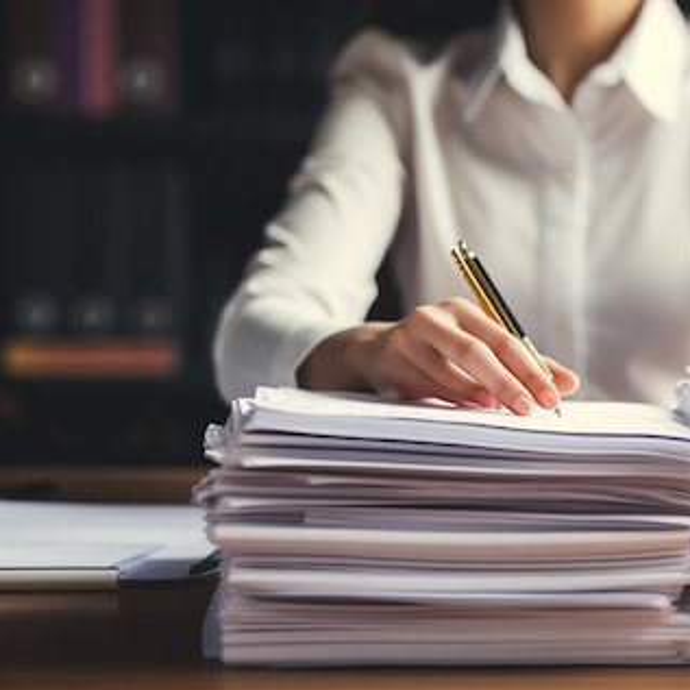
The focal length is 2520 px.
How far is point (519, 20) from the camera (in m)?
2.577
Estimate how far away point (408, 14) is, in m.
2.585
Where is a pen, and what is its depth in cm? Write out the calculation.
Pixel: (493, 301)
Edges: (453, 247), (560, 414)
Size in pixels = sqrt((560 - 453)**2 + (414 - 247)**2) = 198 px
True size ~ 13.0 cm
Distance = focal length * true size / size in pixels = 2520 * 13.0 / 198 = 165.5 cm
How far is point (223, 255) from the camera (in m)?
3.521
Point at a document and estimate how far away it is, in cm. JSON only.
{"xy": [456, 532], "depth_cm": 146.2}
